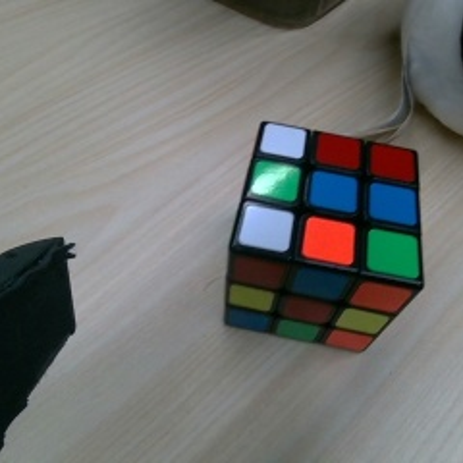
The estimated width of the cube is 0.055 meters.
